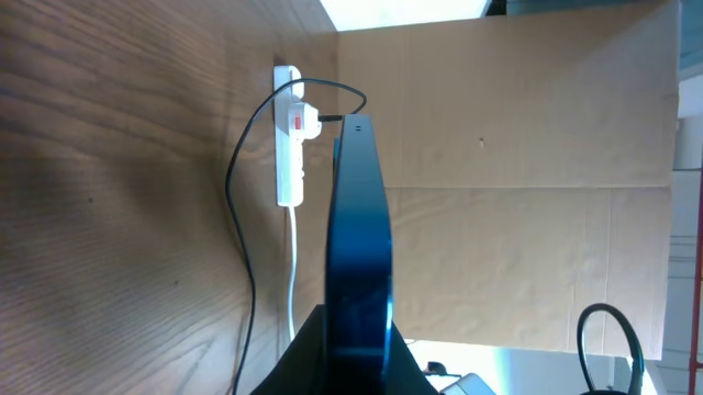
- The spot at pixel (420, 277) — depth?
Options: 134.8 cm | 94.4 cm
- 94.4 cm
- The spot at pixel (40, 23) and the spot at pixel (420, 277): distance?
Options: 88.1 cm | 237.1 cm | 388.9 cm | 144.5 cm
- 88.1 cm
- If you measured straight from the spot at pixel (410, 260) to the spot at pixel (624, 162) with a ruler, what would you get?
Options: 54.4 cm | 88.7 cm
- 54.4 cm
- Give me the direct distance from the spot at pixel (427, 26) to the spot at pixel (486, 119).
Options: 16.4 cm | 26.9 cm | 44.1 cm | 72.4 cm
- 26.9 cm
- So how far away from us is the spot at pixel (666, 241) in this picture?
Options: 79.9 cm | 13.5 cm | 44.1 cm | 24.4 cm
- 79.9 cm
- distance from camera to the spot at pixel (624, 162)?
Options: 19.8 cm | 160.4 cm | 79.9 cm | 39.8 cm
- 79.9 cm
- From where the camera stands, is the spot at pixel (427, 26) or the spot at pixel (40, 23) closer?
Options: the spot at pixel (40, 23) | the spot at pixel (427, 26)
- the spot at pixel (40, 23)
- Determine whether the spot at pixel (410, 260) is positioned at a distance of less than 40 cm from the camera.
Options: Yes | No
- No
